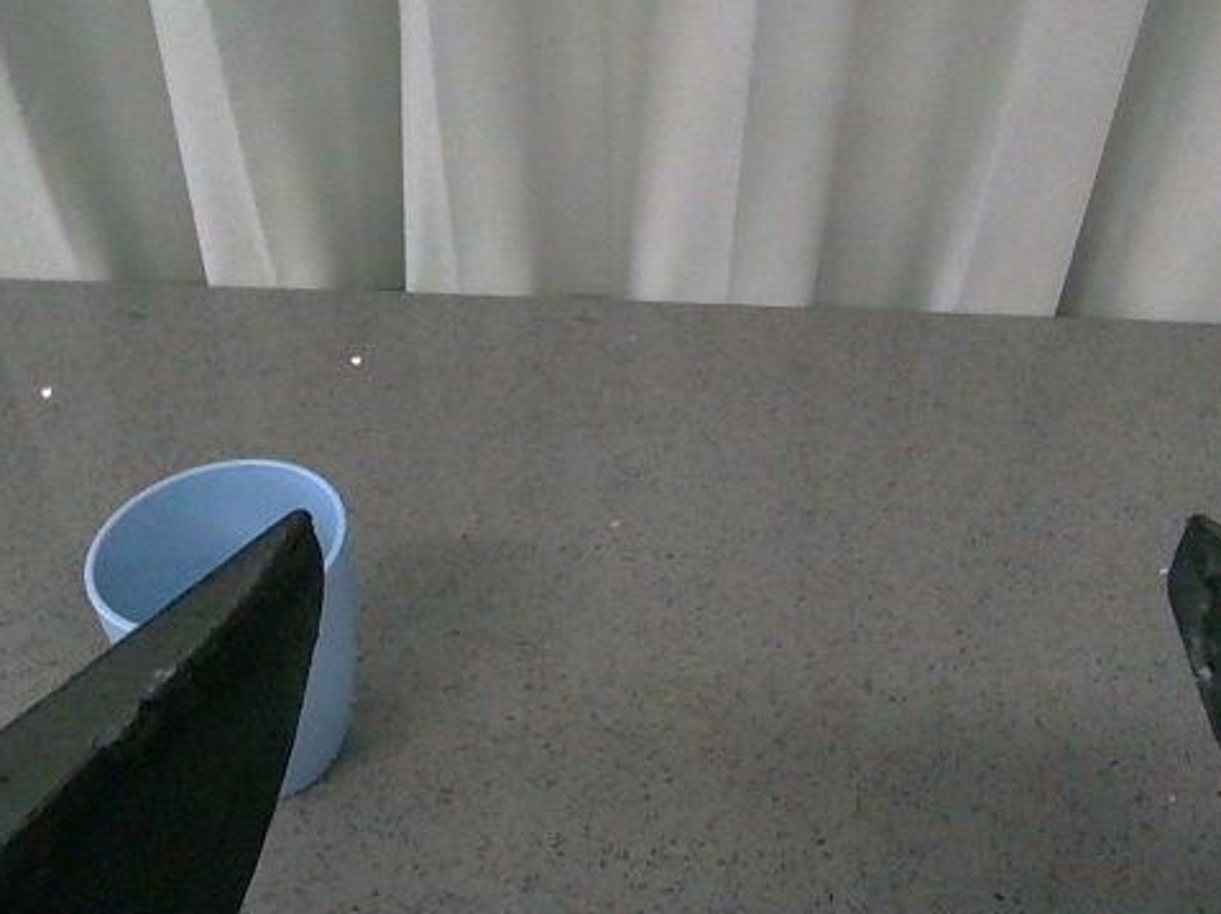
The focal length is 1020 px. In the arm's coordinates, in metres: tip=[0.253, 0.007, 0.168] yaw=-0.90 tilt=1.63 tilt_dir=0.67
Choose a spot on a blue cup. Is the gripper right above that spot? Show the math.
Blue cup: pixel (182, 534)
Where the gripper would land: below the image
Error right in the image ≈ -0.166 m
Error up in the image ≈ 0.209 m
Image right, in the arm's axes = (cos(yaw), sin(yaw)) = (cos(-0.90), sin(-0.90)) = (0.622, -0.783)
Image up, in the arm's axes = (-sin(yaw), cos(yaw)) = (0.783, 0.622)
Move = error right × image right + error up × image up = -0.166 × (0.622, -0.783) + 0.209 × (0.783, 0.622) = (0.060, 0.260) m
Goal = tip + move = (0.253, 0.007) + (0.060, 0.260) = (0.313, 0.267) m
Distance to move = √(0.060² + 0.260²) = 0.267 m
Lined up (within 0.02 m)? 0.267 ≥ 0.02, so no
